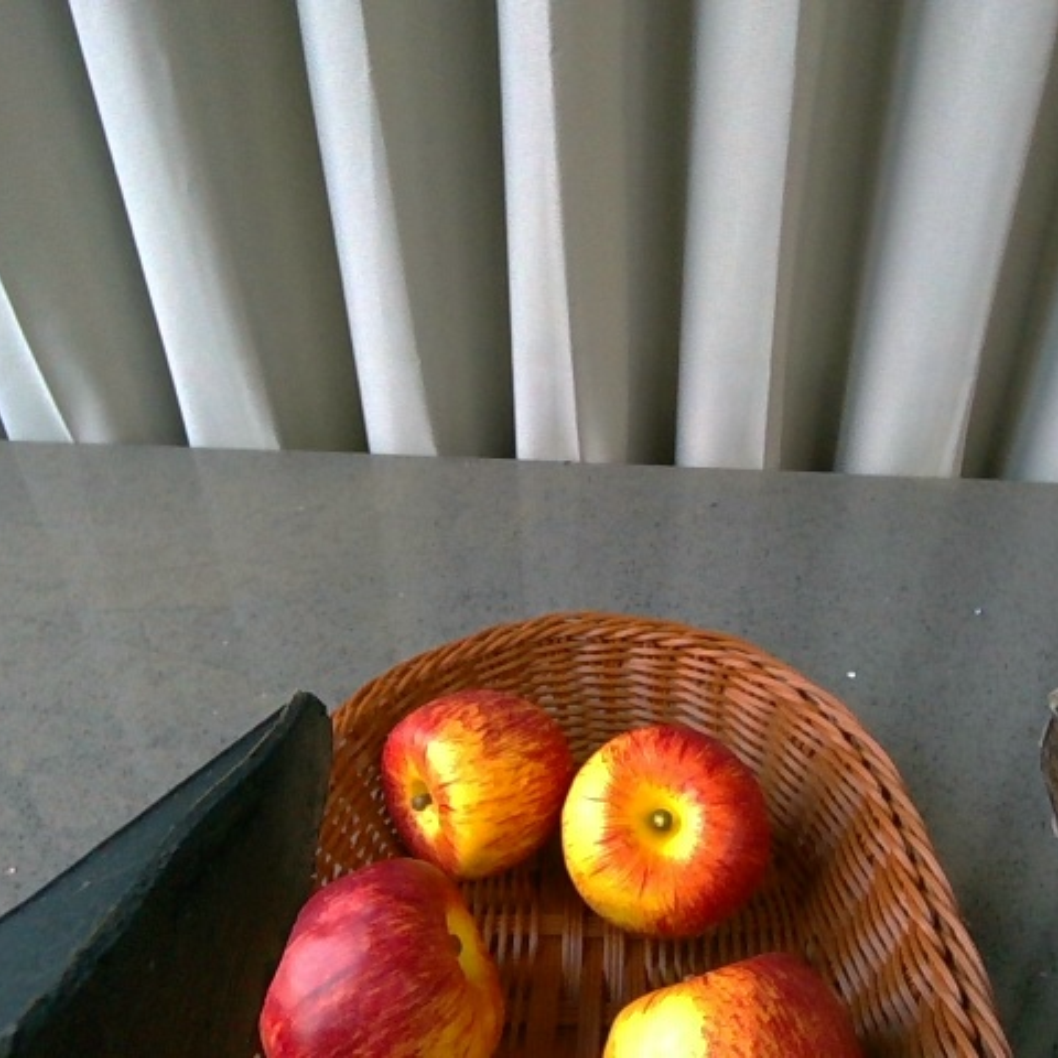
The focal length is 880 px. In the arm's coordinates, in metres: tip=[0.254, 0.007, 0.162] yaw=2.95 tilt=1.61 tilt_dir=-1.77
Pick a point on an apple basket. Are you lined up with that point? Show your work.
Apple basket: at (856, 893)
Going straight down, the gripper lands: below the picture
Offset right in the picture ≈ 0.085 m
Offset up in the picture ≈ 0.132 m
Picture right, in the arm's axes = (cos(yaw), sin(yaw)) = (cos(2.95), sin(2.95)) = (-0.982, 0.190)
Picture up, in the arm's axes = (-sin(yaw), cos(yaw)) = (-0.190, -0.982)
Move = offset right · picture right + offset up · picture up = 0.085 · (-0.982, 0.190) + 0.132 · (-0.190, -0.982) = (-0.109, -0.113) m
New position = tip + move = (0.254, 0.007) + (-0.109, -0.113) = (0.145, -0.106) m
Length of the move = √((-0.109)² + (-0.113)²) = 0.157 m
Lined up (within 0.02 m)? 0.157 ≥ 0.02, so no
